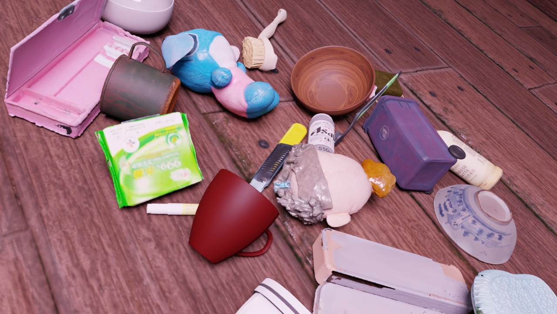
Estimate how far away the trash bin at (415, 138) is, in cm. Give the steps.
Endpoints: (378, 100), (436, 183)
Real size ≈ 17.6 cm
Apparent size = √((436 − 378)² + (183 − 100)²) = 101 px
Focal length ≈ 400 px
Depth = focal length × real size / apparent size = 400 × 17.6 / 101 = 69.7 cm
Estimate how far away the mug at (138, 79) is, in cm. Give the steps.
Endpoints: (103, 85), (180, 85)
Real size ≈ 10.4 cm
Apparent size = 180 − 103 = 77 px
Depth = focal length × real size / apparent size = 400 × 10.4 / 77 = 54.0 cm
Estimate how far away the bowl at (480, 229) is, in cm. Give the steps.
Endpoints: (435, 194), (514, 247)
Real size ≈ 15.8 cm
Apparent size = √((514 − 435)² + (247 − 194)²) = 95 px
Depth = focal length × real size / apparent size = 400 × 15.8 / 95 = 66.5 cm
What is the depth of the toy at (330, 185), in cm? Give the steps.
Endpoints: (284, 162), (364, 205)
Real size ≈ 12.6 cm
Apparent size = √((364 − 284)² + (205 − 162)²) = 91 px
Depth = focal length × real size / apparent size = 400 × 12.6 / 91 = 55.4 cm
